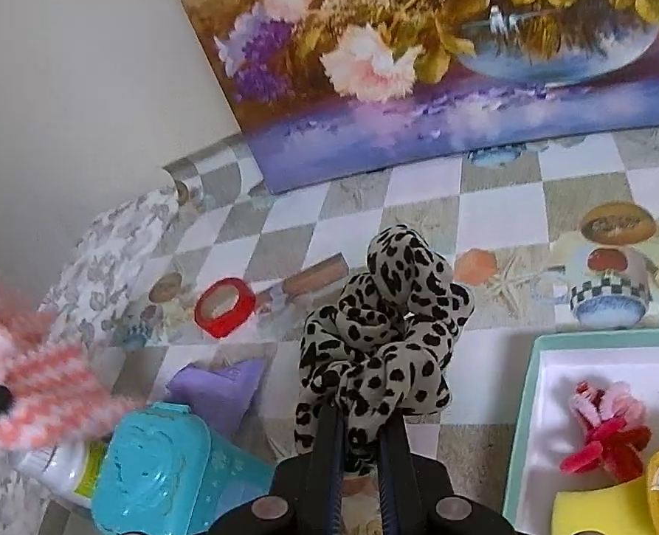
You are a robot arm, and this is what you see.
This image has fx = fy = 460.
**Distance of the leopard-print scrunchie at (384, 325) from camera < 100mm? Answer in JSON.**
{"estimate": false}

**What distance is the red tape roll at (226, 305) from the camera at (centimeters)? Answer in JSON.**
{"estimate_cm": 38.2}

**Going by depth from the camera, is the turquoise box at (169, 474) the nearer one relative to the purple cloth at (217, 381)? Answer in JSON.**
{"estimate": true}

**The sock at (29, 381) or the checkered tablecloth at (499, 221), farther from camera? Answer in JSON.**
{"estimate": "checkered tablecloth"}

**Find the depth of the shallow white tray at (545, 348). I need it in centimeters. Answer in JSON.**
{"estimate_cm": 21.4}

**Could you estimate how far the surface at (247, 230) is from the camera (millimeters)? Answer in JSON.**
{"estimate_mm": 464}

